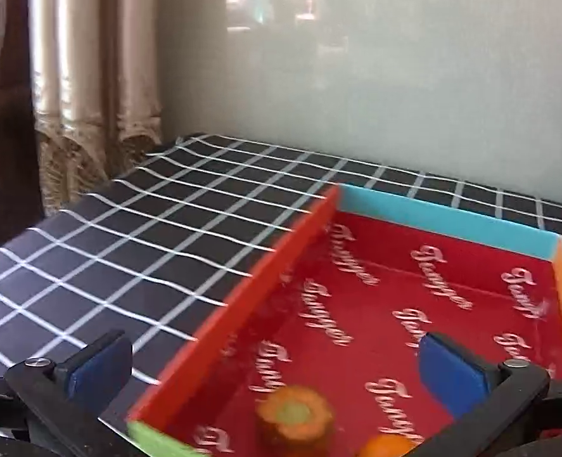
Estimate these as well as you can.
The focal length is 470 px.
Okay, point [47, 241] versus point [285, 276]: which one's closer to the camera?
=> point [285, 276]
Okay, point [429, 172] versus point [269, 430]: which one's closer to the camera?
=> point [269, 430]
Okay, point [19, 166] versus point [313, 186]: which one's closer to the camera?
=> point [313, 186]
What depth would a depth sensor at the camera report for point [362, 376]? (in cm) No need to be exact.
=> 24
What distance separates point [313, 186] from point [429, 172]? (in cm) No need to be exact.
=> 16
